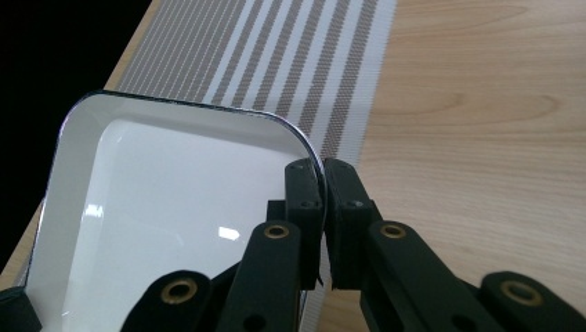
Input: If I'm looking through this camera, how far away is the surface at <512, 224>, in mm?
Output: 138 millimetres
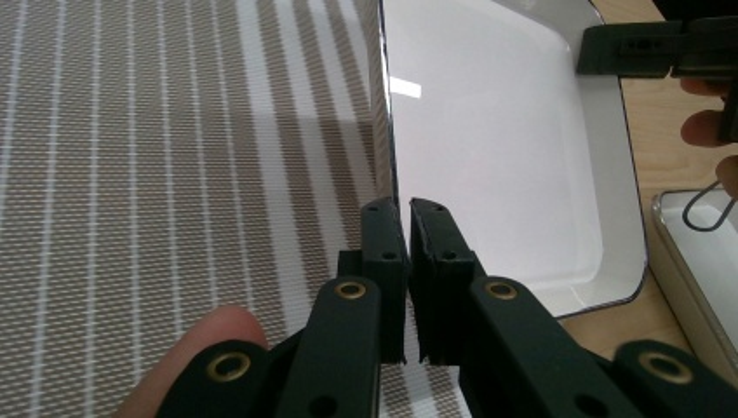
Input: If I'm looking through this camera, how far away is the surface at <61, 211>, in mm?
Output: 132 millimetres
